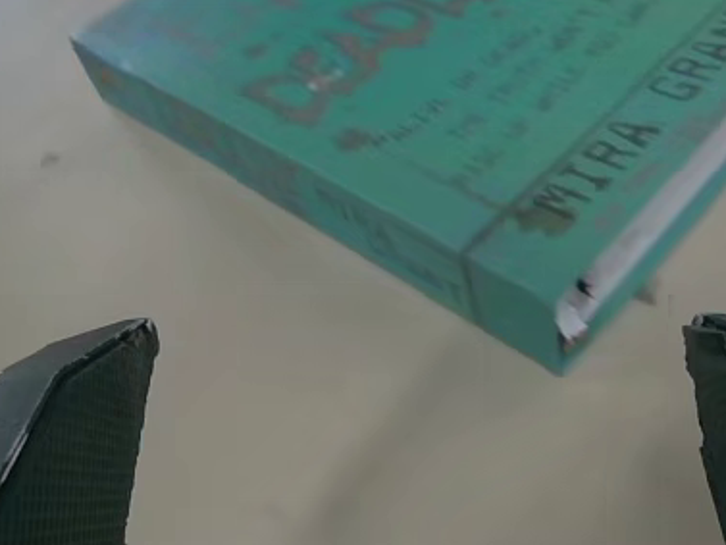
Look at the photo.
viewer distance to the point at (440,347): 21 centimetres
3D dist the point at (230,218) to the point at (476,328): 11 centimetres
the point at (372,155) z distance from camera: 23 centimetres
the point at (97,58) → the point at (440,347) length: 20 centimetres
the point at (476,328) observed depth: 21 centimetres
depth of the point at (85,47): 32 centimetres
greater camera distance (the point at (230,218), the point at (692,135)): the point at (230,218)
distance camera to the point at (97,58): 31 centimetres
